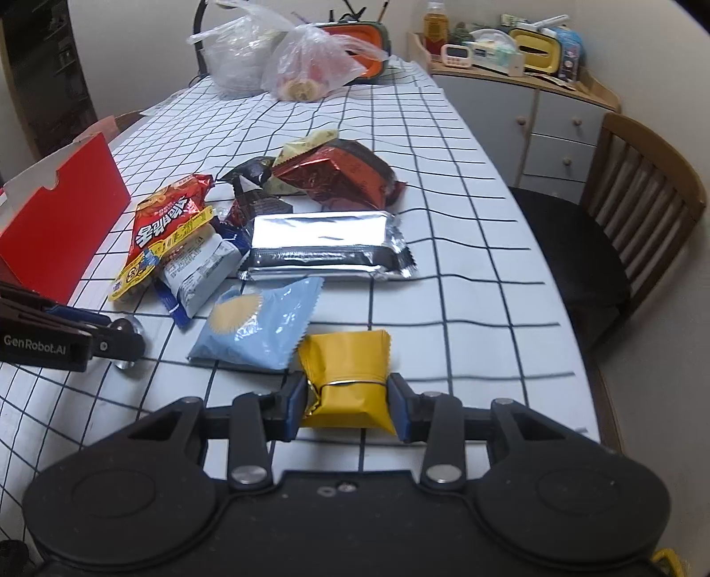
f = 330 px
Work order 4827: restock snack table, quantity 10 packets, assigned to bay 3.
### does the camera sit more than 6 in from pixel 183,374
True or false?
true

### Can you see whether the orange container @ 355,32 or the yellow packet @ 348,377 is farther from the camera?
That would be the orange container.

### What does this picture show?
A black robot gripper holds a yellow packet over a table with a white grid-patterned cloth, where more wrapped packets, a red box and plastic bags are lying.

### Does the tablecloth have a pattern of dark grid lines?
Yes, it does.

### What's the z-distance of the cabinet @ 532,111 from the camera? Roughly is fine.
It's about 26 in away.

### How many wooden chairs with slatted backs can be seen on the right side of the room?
One chair

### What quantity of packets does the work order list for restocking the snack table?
The work order lists 10 packets.

